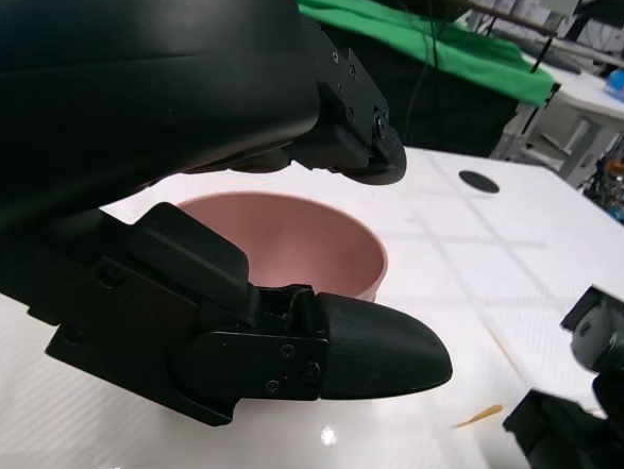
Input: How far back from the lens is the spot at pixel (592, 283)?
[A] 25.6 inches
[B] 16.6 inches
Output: B
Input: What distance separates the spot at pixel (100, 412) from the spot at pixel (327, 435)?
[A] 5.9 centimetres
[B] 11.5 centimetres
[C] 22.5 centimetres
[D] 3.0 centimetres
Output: B
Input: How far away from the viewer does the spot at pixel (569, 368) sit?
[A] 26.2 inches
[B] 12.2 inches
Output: B
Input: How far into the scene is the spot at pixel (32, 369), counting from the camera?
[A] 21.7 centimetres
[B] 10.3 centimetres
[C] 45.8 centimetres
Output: A
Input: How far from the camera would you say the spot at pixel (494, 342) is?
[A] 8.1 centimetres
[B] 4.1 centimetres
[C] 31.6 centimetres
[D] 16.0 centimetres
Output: C
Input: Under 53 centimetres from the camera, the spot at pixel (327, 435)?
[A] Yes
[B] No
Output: A
